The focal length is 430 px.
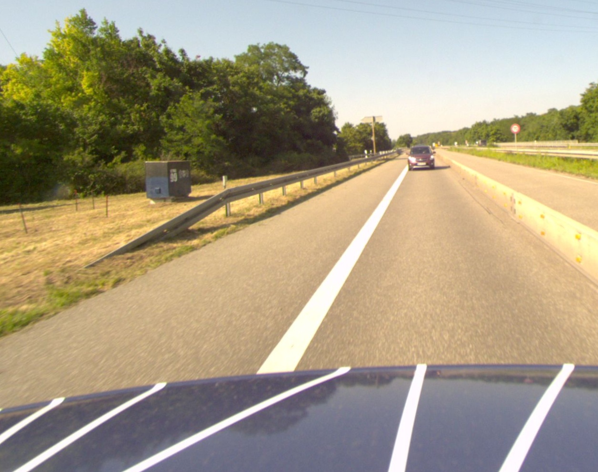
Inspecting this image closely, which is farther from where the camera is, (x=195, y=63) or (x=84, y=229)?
(x=195, y=63)

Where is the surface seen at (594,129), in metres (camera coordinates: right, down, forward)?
(40.20, -13.66, 50.39)

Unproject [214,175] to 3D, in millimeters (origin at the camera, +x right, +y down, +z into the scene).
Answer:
(-5079, -4041, 30586)

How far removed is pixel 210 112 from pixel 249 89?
4.83 metres

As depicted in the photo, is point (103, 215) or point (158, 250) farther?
point (103, 215)

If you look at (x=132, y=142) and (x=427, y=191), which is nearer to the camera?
(x=427, y=191)

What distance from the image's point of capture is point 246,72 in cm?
3539

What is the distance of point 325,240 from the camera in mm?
8261

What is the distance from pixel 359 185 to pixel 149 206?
7594 mm

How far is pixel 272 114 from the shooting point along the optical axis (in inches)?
1400

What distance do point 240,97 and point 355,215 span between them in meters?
25.8

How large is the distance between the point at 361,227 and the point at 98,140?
22.5 m

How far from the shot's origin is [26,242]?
447 inches

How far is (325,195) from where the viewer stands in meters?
15.4

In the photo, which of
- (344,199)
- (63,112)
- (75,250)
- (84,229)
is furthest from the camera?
(63,112)

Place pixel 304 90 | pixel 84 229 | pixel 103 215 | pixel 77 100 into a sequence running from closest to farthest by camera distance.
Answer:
pixel 84 229 → pixel 103 215 → pixel 77 100 → pixel 304 90

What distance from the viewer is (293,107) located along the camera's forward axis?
40836mm

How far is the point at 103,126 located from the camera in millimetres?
28696

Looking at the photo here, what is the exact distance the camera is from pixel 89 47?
30.5 meters

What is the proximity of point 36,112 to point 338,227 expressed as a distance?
2378 cm

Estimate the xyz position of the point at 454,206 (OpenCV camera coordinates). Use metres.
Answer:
(3.99, -0.66, 10.75)

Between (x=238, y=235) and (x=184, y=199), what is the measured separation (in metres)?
7.68

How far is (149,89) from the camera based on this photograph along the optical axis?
30.2 metres
